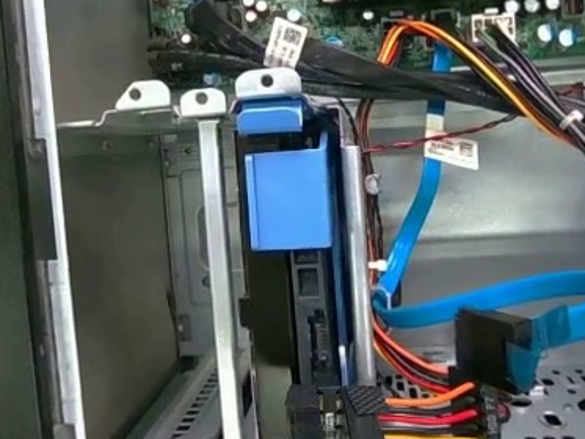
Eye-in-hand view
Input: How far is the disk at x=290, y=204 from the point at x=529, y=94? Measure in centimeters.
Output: Around 12 cm.
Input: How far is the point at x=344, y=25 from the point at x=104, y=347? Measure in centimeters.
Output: Around 18 cm.
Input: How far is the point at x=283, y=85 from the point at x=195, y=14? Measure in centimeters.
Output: Around 11 cm.
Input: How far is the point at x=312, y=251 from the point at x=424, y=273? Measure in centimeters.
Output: Around 17 cm.
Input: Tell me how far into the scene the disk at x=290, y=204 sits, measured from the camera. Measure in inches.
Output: Maybe 7 in.
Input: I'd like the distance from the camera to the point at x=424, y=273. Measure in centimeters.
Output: 32 cm or so.
